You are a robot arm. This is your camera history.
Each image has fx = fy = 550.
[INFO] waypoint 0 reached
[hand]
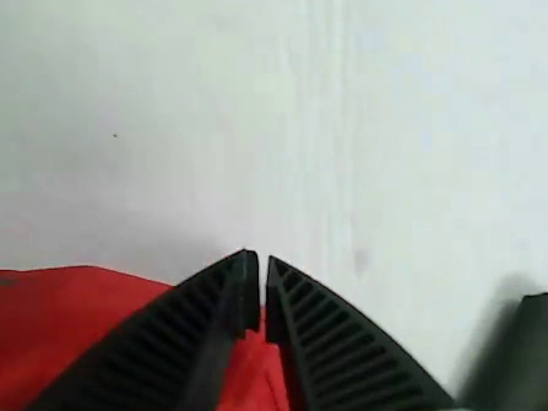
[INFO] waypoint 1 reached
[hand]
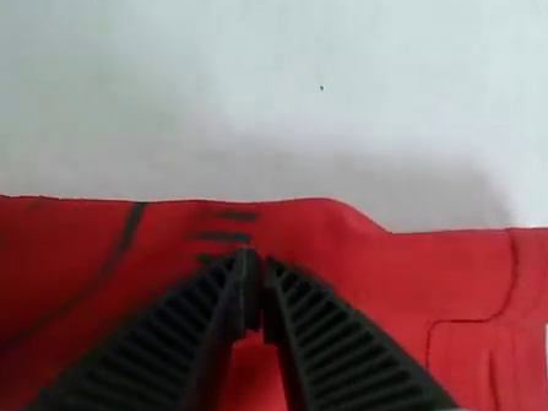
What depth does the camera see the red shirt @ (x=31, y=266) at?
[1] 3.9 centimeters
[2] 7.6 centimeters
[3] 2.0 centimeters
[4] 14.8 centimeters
4
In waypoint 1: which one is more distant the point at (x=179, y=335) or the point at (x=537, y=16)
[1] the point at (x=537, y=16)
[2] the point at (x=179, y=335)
1
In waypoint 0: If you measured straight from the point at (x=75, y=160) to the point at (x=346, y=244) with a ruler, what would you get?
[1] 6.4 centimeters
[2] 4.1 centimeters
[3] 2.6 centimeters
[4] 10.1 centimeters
4
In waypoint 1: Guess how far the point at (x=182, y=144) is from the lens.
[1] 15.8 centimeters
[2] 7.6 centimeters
1
